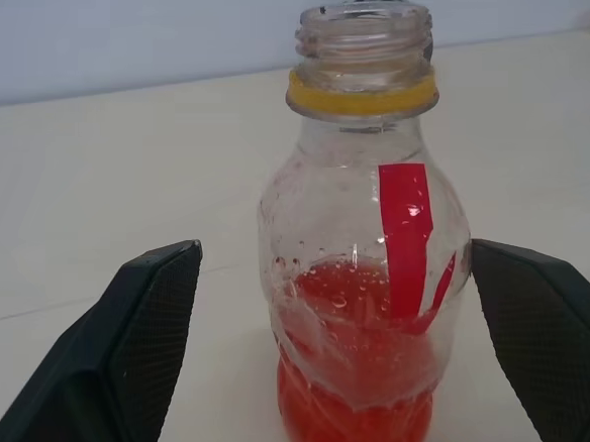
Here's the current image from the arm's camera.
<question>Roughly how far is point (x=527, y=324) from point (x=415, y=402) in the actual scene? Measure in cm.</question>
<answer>6.6</answer>
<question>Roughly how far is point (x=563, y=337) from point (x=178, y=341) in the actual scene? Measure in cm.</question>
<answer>7.2</answer>
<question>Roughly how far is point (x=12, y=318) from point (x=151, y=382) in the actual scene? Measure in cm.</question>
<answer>21.2</answer>
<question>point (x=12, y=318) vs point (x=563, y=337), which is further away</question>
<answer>point (x=12, y=318)</answer>
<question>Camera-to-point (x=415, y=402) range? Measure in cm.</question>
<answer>12.8</answer>
